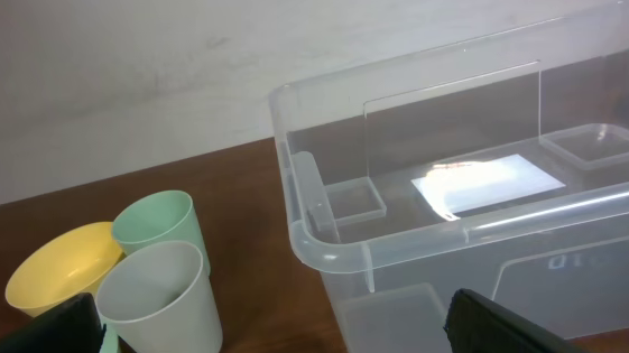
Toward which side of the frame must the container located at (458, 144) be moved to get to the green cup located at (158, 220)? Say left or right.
Left
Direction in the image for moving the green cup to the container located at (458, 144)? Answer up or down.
Up
